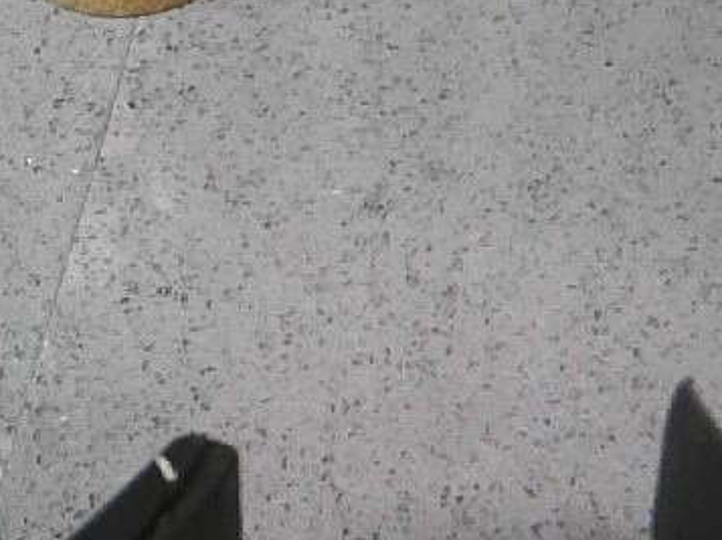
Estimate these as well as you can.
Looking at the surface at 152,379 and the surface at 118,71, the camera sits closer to the surface at 152,379.
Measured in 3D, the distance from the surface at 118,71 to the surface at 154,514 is 24.8 centimeters.
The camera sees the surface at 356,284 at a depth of 28.3 centimeters.
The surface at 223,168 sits 30.2 centimeters from the camera.
